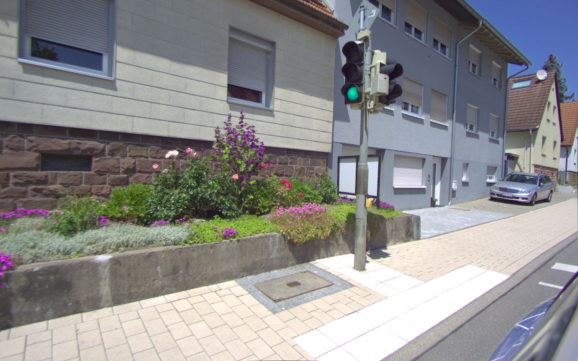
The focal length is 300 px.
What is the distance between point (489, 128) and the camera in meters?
15.7

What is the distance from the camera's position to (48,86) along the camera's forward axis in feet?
14.7

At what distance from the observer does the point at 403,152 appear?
35.4 feet

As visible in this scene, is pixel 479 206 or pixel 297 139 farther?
pixel 479 206

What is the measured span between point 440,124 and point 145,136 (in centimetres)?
1150

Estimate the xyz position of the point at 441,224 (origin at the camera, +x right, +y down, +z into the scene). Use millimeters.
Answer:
(4421, 1287, 8460)

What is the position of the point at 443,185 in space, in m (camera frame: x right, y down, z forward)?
(7.01, 0.35, 13.25)

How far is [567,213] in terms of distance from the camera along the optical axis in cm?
1164

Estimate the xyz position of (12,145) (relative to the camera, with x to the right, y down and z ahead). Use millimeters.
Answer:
(-3931, -434, 4307)

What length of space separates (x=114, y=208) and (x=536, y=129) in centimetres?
2741

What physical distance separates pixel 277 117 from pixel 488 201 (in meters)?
12.6

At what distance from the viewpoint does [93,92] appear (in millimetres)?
4848

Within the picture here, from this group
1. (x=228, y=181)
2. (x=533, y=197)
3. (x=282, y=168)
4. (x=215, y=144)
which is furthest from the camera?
(x=533, y=197)

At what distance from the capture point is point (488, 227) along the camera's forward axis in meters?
8.18

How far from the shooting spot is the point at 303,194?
18.6 ft

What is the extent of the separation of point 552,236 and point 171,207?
344 inches

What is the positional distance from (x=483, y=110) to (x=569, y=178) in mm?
22768

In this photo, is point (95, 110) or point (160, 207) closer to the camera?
point (160, 207)

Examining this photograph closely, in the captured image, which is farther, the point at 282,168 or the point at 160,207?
the point at 282,168

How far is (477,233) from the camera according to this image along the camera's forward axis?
24.0 ft

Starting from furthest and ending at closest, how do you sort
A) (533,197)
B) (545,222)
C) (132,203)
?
(533,197) > (545,222) > (132,203)

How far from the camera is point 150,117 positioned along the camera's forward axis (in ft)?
17.8

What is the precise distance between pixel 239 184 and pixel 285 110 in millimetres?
3093
